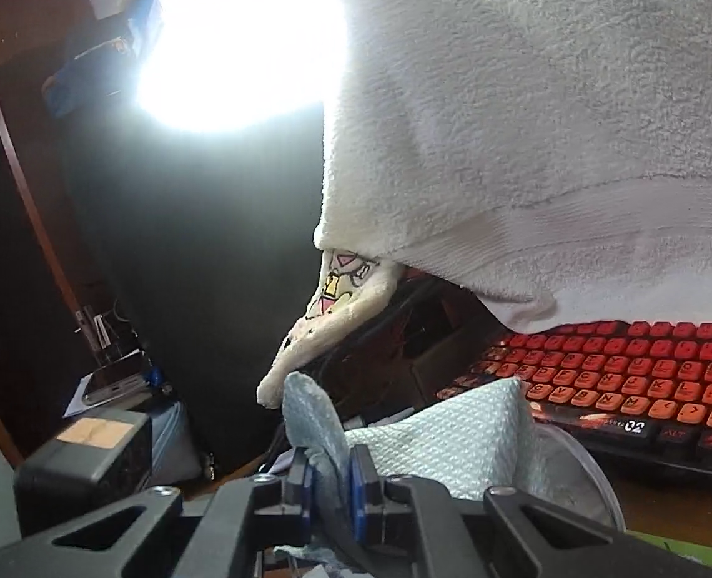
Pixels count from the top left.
Camera distance of pixel (x=598, y=424)?
7.8 inches.
Camera distance of pixel (x=593, y=412)?
8.2 inches.
Camera distance of pixel (x=177, y=403)?
14.9 inches.
Camera distance of pixel (x=0, y=75)?
44.8 inches.
